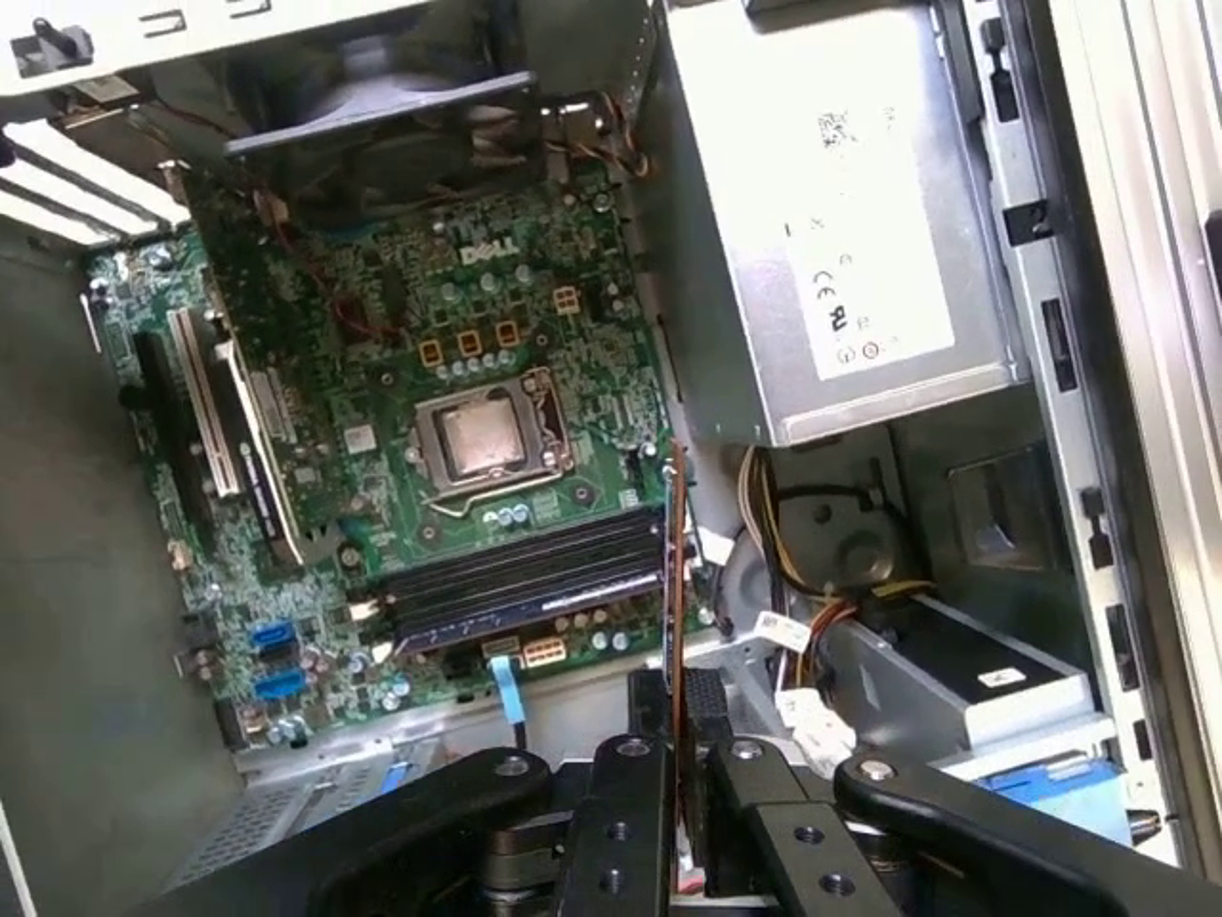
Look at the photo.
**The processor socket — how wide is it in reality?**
Around 7 centimetres across.

